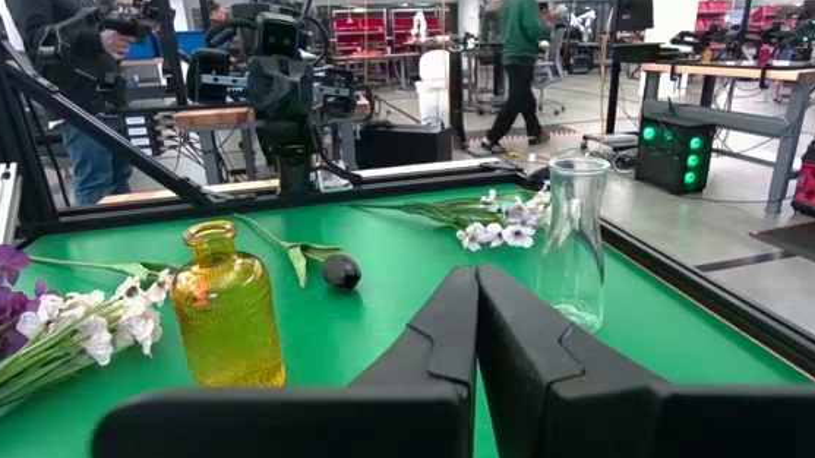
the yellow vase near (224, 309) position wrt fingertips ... Left: 14.3 centimetres, then down: 12.0 centimetres, then forward: 17.9 centimetres
